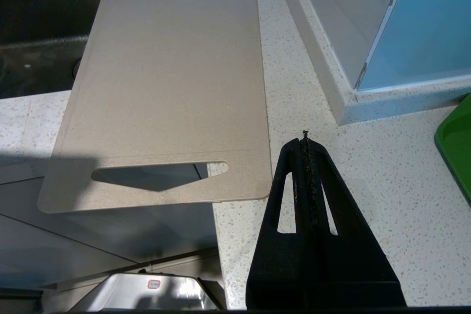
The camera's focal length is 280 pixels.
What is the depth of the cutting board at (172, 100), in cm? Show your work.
Physical size ≈ 26.0 cm
Endpoints: (66, 107), (265, 94)
Size in pixels = √((265 − 66)² + (107 − 94)²) = 199 px
Depth = focal length × physical size ÷ size in pixels = 280 × 26.0 ÷ 199 = 36.6 cm
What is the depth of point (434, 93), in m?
0.353
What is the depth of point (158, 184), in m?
0.328
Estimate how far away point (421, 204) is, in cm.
32.0
